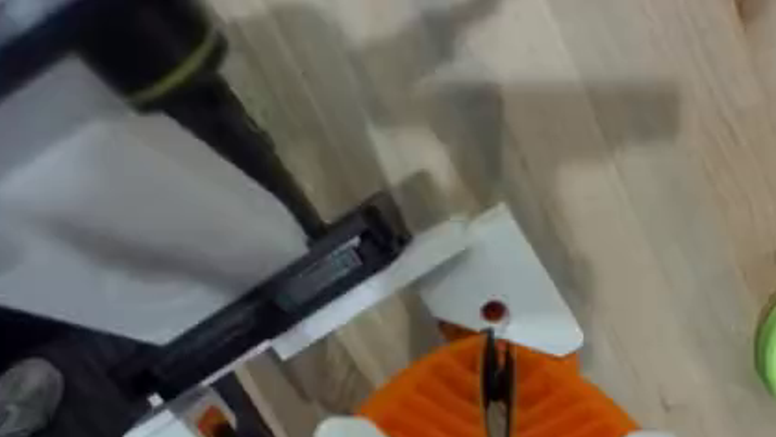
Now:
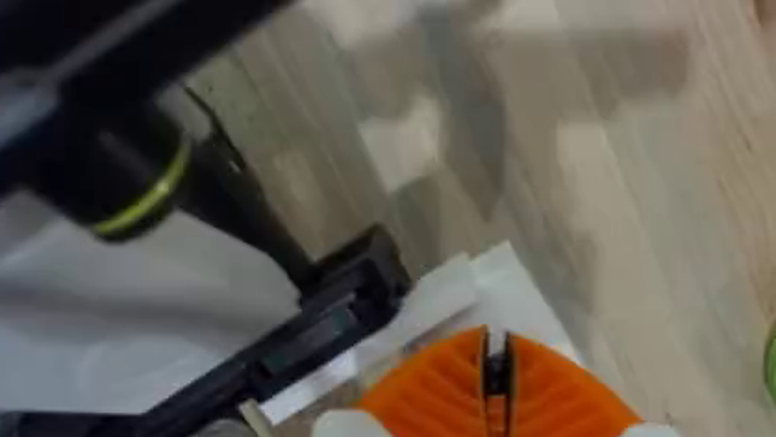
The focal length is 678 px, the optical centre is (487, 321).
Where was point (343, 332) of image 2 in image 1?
[349, 272]
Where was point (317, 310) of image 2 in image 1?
[324, 252]
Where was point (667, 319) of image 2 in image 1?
[660, 305]
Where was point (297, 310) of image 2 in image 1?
[305, 250]
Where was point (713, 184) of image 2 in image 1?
[701, 174]
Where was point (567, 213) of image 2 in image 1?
[563, 203]
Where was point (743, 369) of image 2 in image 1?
[735, 354]
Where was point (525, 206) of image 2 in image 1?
[522, 196]
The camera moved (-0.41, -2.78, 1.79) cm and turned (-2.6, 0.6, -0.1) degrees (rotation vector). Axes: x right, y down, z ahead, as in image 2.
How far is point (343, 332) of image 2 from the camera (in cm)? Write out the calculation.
Match in image 1: (349, 272)
Lens distortion: small
Without the rotation = (349, 272) rotated by (2.6, -0.6, 0.1) degrees = (341, 241)
Parallax in y = 241 - 332 = -91 px
Pixels from centre = 241 - 321 = -80 px
Depth = (focal length * move down - pixels from centre * move ahead) / parallax = (678 * (-2.78) - (-80) * 1.79) / (-91) = (-1884.84 - (-143.2)) / (-91) = -1741.64 / (-91) = 19.1 cm
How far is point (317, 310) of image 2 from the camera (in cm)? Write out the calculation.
Match in image 1: (324, 252)
Lens distortion: small
Without the rotation = (324, 252) rotated by (2.6, -0.6, 0.1) degrees = (316, 220)
Parallax in y = 220 - 310 = -90 px
Pixels from centre = 220 - 321 = -101 px
Depth = (focal length * move down - pixels from centre * move ahead) / parallax = (678 * (-2.78) - (-101) * 1.79) / (-90) = (-1884.84 - (-180.79)) / (-90) = -1704.05 / (-90) = 18.9 cm
